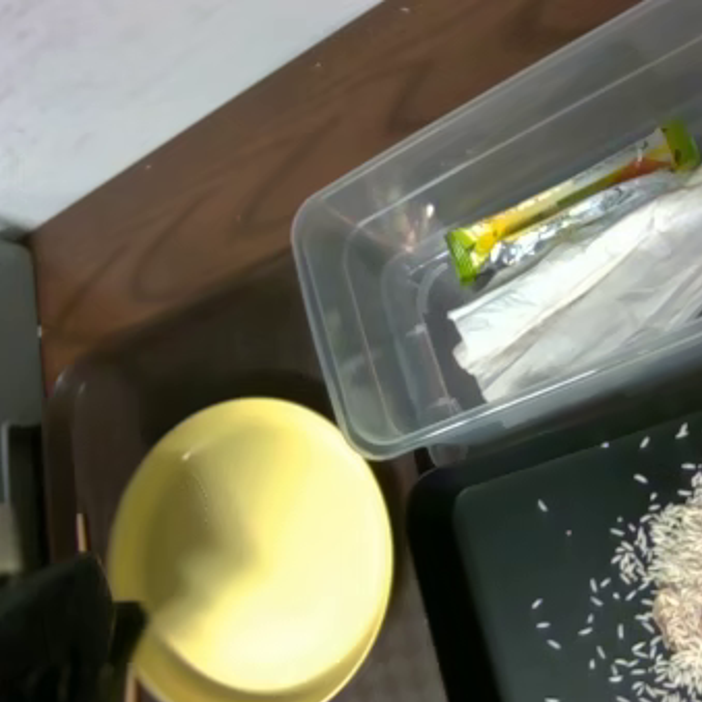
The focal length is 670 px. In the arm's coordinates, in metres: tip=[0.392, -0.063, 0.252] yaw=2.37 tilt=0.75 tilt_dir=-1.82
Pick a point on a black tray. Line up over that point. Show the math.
Black tray: pixel (502, 558)
Where the gripper would land: (665, 541)
Offset right in the image ≈ -0.084 m
Offset up in the image ≈ -0.010 m
Image right, in the arm's axes = (cos(yaw), sin(yaw)) = (cos(2.37), sin(2.37)) = (-0.717, 0.697)
Image up, in the arm's axes = (-sin(yaw), cos(yaw)) = (-0.697, -0.717)
Move = offset right × image right + offset up × image up = -0.084 × (-0.717, 0.697) + (-0.010) × (-0.697, -0.717) = (0.067, -0.051) m
Target = tip + move = (0.392, -0.063) + (0.067, -0.051) = (0.459, -0.114) m
Distance to move = √(0.067² + (-0.051)²) = 0.084 m
Lined up before moving (within 0.02 m)? 0.084 ≥ 0.02, so no
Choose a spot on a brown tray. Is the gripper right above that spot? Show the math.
Brown tray: pixel (228, 351)
Where the gripper would land: (665, 541)
Offset right in the image ≈ -0.275 m
Offset up in the image ≈ 0.120 m
Image right, in the arm's axes = (cos(yaw), sin(yaw)) = (cos(2.37), sin(2.37)) = (-0.717, 0.697)
Image up, in the arm's axes = (-sin(yaw), cos(yaw)) = (-0.697, -0.717)
Move = offset right × image right + offset up × image up = -0.275 × (-0.717, 0.697) + 0.120 × (-0.697, -0.717) = (0.114, -0.278) m
Target = tip + move = (0.392, -0.063) + (0.114, -0.278) = (0.506, -0.341) m
Distance to move = √(0.114² + (-0.278)²) = 0.300 m
Lined up (within 0.02 m)? 0.300 ≥ 0.02, so no
